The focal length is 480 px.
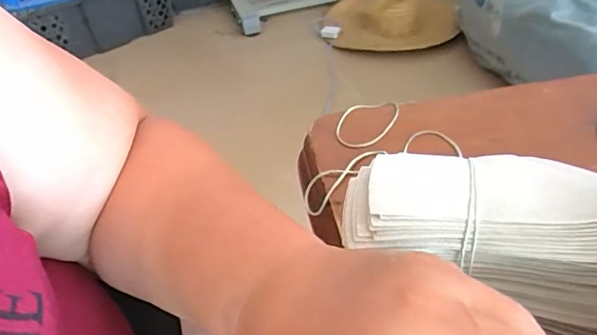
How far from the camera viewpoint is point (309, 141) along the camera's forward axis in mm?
433

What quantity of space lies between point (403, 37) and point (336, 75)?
226 millimetres

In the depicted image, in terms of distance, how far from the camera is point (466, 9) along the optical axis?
1237 mm

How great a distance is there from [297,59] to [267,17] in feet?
0.622

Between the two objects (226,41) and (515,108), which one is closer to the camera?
(515,108)

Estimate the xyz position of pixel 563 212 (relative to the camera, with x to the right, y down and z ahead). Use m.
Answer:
(0.126, 0.021, 0.226)

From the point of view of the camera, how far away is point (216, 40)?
156.9cm

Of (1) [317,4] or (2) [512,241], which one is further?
(1) [317,4]

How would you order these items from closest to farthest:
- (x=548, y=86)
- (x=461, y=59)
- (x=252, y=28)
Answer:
1. (x=548, y=86)
2. (x=461, y=59)
3. (x=252, y=28)

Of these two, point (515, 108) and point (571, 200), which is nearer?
point (571, 200)

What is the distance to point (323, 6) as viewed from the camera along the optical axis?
156.2 cm

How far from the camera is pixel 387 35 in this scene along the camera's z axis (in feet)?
4.553

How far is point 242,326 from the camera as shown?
19.3cm

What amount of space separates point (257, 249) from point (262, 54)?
1.376 meters

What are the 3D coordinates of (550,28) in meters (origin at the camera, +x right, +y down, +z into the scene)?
(0.532, -0.293, 0.987)

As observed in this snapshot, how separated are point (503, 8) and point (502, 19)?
0.029m

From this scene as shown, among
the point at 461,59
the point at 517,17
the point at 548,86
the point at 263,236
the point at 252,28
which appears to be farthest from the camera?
the point at 252,28

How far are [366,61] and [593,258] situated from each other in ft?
3.925

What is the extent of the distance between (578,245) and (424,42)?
1.211 metres

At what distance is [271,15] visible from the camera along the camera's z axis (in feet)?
5.099

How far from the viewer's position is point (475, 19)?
3.932ft

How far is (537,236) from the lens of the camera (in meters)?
0.230

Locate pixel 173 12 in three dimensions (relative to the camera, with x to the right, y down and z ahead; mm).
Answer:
(-393, -488, 1513)
